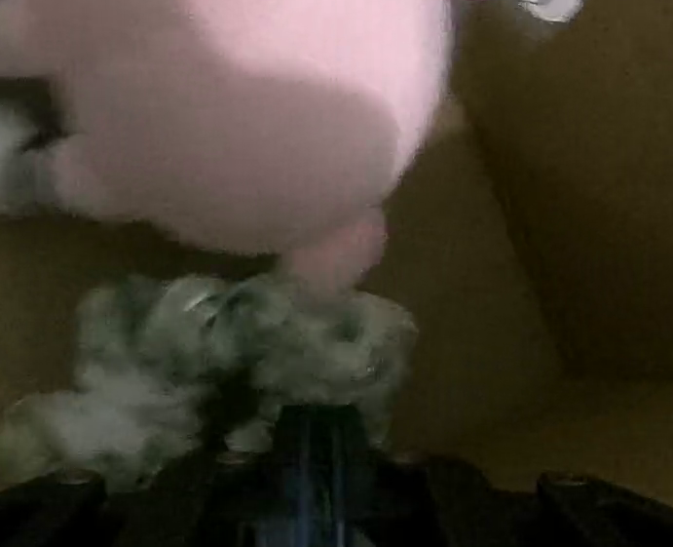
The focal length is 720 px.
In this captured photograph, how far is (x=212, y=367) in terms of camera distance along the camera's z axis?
0.417 feet

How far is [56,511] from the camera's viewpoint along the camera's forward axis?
3.20 inches

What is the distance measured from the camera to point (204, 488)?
0.297ft

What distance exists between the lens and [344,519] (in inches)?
3.84

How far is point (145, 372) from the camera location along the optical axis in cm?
13.0

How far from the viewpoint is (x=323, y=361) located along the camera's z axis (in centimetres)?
12.1

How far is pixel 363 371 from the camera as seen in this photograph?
0.402 feet

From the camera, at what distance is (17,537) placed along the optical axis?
2.92 inches

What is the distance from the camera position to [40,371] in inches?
6.74
